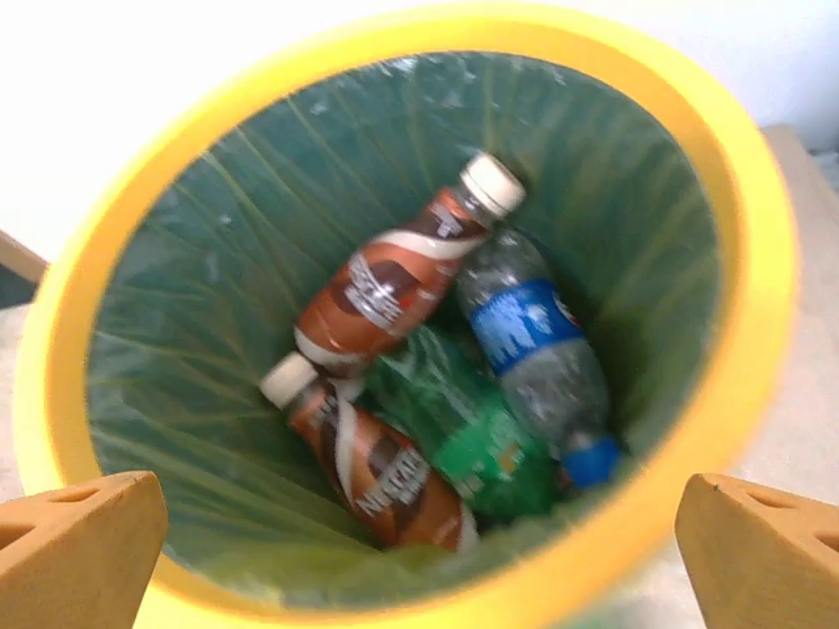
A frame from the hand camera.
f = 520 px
### From the green bottle at <479, 439>, is the gripper toward the right or left edge of the image?
A) left
B) right
A

### In terms of horizontal position, is the blue-labelled bottle at <531, 334> to the right of the gripper?
A) No
B) Yes
B

### Would the fingertips stop short of being level with the blue-labelled bottle at <531, 334> if the gripper moved 8 cm the way it points?
A) Yes
B) No
A

### Suppose the gripper extends 10 cm forward. Do the fingertips end up short of the point level with the green bottle at <479, 439>?
A) No
B) Yes
B

